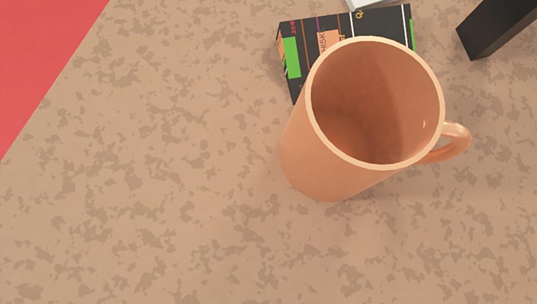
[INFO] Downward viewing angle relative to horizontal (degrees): 73°
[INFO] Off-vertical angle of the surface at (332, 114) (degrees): 90°
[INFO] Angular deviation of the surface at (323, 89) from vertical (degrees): 0°
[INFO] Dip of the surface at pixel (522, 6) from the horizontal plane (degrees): 90°
